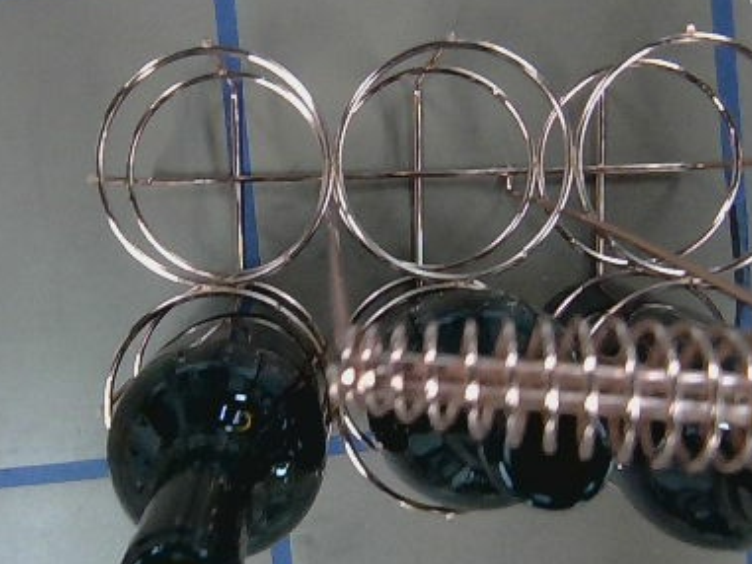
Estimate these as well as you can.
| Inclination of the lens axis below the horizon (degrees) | 85 degrees |
